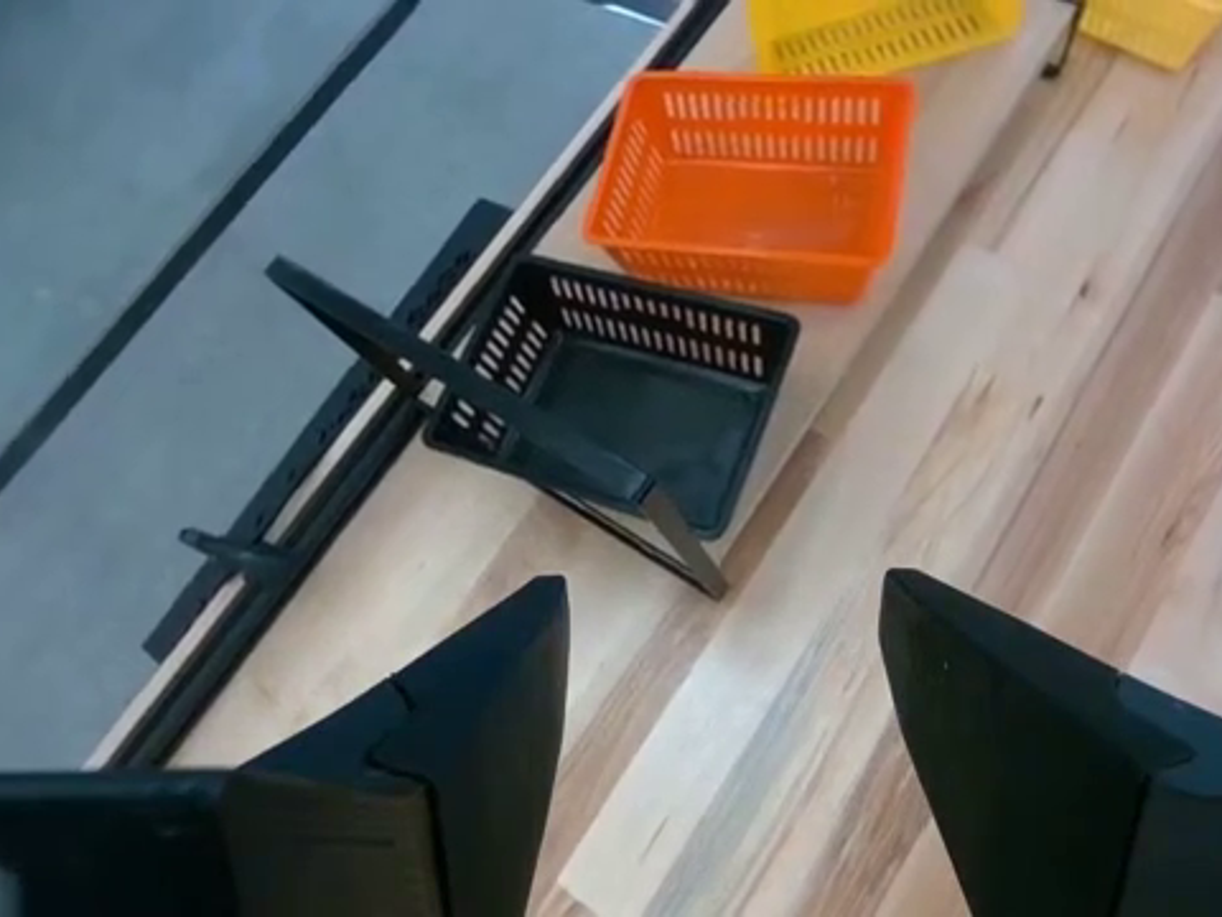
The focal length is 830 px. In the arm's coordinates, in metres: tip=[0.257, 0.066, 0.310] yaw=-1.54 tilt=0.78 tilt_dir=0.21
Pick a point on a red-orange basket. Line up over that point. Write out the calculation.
Red-orange basket: pixel (749, 192)
Going straight down, the gripper lands at: (789, 773)
Offset right in the picture ≈ 0.002 m
Offset up in the picture ≈ 0.310 m
Picture right, in the arm's axes = (cos(yaw), sin(yaw)) = (cos(-1.54), sin(-1.54)) = (0.031, -1.000)
Picture up, in the arm's axes = (-sin(yaw), cos(yaw)) = (1.000, 0.031)
Move = offset right * picture right + offset up * picture up = 0.002 * (0.031, -1.000) + 0.310 * (1.000, 0.031) = (0.310, 0.008) m
Target = tip + move = (0.257, 0.066) + (0.310, 0.008) = (0.567, 0.074) m
Length of the move = sqrt(0.310^2 + 0.008^2) = 0.310 m
Already lined up (within 0.02 m)? 0.310 >= 0.02, so no
